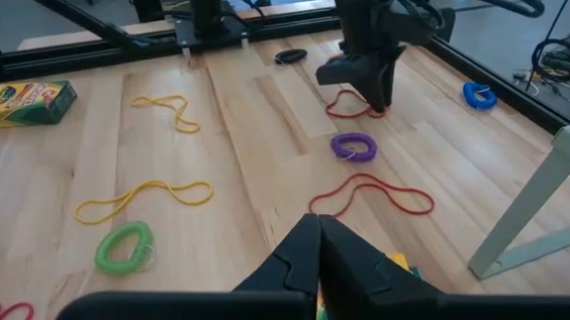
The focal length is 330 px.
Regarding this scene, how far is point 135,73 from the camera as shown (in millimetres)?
558

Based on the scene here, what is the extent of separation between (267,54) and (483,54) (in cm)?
243.8

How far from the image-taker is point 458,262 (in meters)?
0.280

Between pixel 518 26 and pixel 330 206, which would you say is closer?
pixel 330 206

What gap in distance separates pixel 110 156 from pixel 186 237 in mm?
168

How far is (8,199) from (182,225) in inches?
7.92

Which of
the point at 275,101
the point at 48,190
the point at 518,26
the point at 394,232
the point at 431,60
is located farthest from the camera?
the point at 518,26

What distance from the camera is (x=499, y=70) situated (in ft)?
7.262

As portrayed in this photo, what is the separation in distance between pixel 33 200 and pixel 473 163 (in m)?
0.491

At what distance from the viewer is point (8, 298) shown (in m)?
0.272

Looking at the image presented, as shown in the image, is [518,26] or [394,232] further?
[518,26]

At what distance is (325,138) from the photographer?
1.352ft

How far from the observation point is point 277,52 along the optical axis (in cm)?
59.9

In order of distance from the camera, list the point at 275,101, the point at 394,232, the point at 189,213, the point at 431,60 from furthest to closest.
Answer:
the point at 431,60 > the point at 275,101 > the point at 189,213 > the point at 394,232

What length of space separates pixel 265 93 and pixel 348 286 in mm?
451

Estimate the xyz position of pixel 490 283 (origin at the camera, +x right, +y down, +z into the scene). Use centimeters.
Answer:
(17.3, 10.4, 26.5)

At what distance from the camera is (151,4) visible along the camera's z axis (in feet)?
3.184

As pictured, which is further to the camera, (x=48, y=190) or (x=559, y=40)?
(x=559, y=40)

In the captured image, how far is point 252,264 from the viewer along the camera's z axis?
0.942 feet

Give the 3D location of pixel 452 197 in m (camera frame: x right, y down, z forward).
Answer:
(0.175, 0.039, 0.335)

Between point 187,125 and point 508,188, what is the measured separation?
392 mm

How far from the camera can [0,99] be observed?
45.6cm

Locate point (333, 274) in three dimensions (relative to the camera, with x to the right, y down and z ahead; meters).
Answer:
(0.012, 0.028, 0.079)
